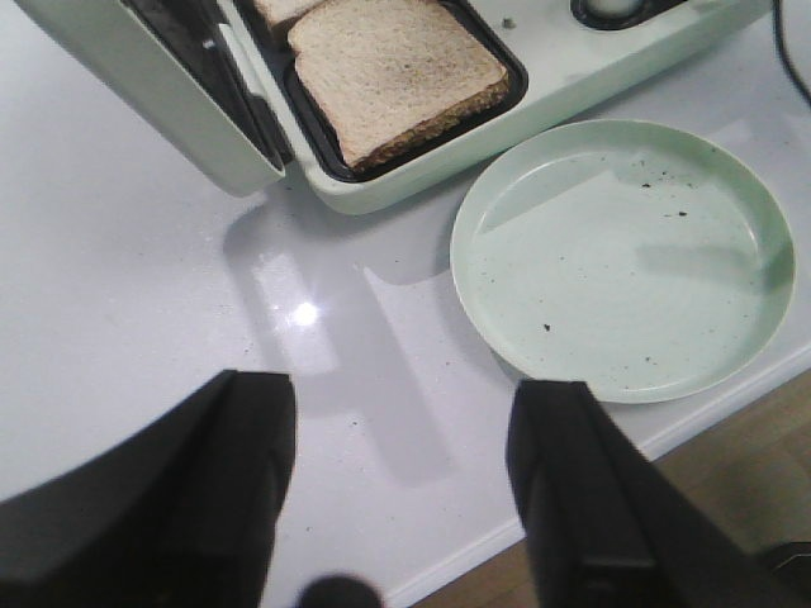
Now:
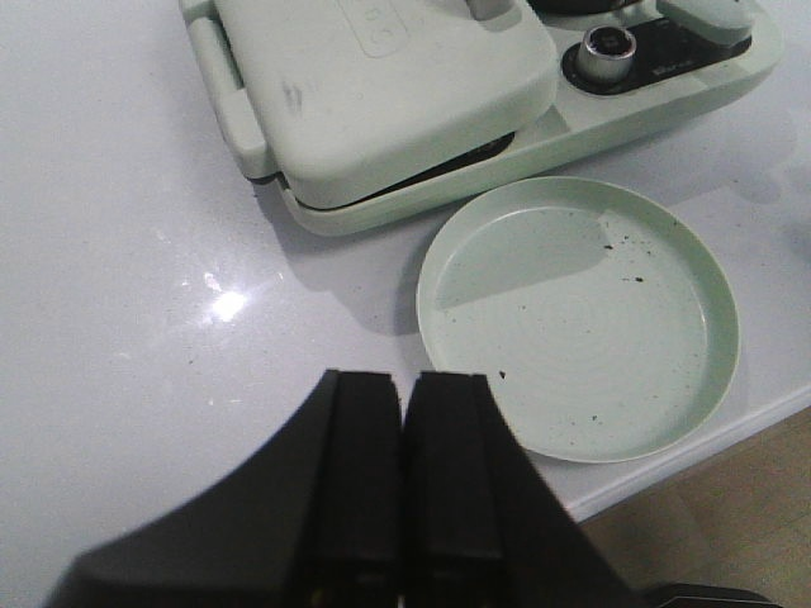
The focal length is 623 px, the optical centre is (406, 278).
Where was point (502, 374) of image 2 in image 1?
[547, 327]
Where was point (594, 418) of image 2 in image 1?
[648, 359]
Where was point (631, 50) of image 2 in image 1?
out of view
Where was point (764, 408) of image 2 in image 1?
out of view
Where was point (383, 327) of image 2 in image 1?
[423, 296]
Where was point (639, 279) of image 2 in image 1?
[682, 213]
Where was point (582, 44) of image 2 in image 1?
out of view
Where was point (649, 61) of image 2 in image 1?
out of view
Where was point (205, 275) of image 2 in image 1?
[252, 268]
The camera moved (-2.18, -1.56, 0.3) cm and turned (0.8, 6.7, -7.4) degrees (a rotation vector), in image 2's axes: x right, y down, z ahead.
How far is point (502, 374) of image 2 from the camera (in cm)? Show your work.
In image 1: (547, 327)
Lens distortion: small
Corrected for the turn = (547, 327) rotated by (-0.8, -6.7, 7.4) degrees = (465, 348)
Shift in x = 465 − 502 = -37 px
Pixels from centre = 465 − 406 = 59 px
Depth = (focal length × move right − pixels from centre × move ahead) / shift = (623 × (-2.18) − 59 × 0.3) / (-37) = (-1358.14 − 17.7) / (-37) = -1375.84 / (-37) = 37.2 cm
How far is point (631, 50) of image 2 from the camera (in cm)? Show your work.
In image 1: out of view, so can't triangulate
Depth by eye ≈ 37.9 cm
